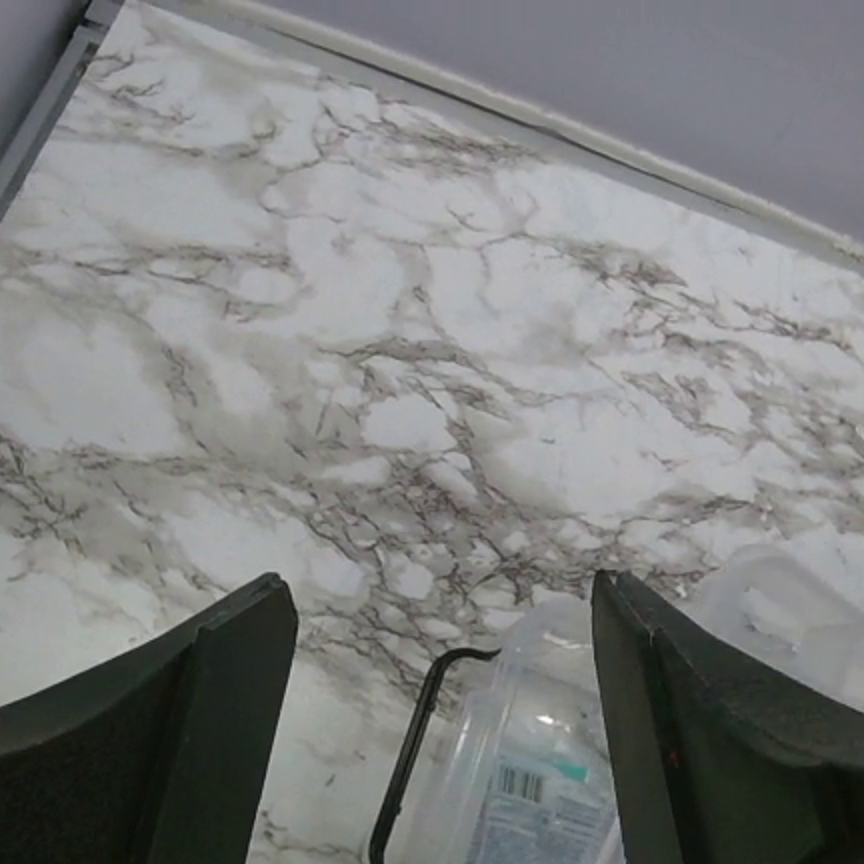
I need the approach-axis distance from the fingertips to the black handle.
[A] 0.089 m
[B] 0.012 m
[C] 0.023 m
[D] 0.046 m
[D]
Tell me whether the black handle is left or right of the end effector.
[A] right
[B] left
[B]
